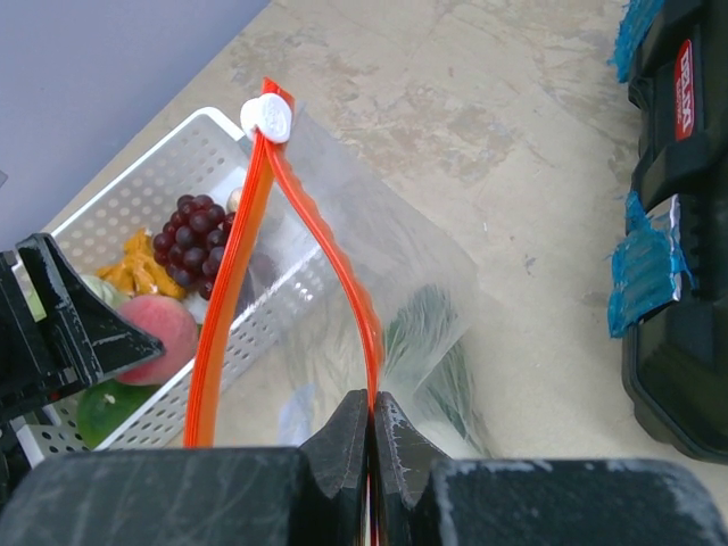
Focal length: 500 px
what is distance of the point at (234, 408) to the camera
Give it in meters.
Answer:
0.444
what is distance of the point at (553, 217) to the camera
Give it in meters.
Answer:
0.445
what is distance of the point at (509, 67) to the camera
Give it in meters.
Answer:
0.522
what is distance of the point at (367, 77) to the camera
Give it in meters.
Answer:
0.562
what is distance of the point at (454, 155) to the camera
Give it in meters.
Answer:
0.495
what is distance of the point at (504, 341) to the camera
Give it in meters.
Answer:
0.412
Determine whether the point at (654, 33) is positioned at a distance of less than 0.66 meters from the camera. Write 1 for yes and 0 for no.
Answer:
1
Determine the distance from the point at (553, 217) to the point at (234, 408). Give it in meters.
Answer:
0.336
